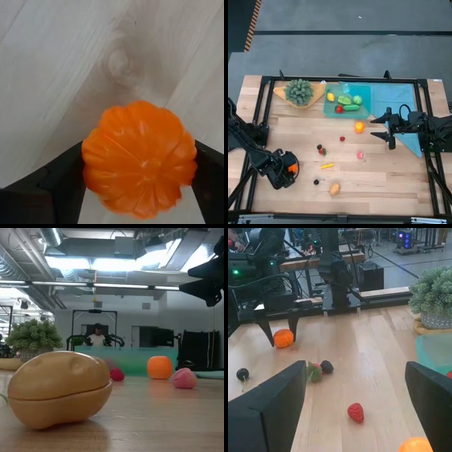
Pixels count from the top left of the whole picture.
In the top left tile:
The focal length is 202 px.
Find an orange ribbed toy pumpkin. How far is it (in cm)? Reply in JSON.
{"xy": [139, 158], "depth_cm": 7.9}
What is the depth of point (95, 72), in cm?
10.8
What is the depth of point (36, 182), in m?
0.062
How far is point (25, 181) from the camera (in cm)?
6.3
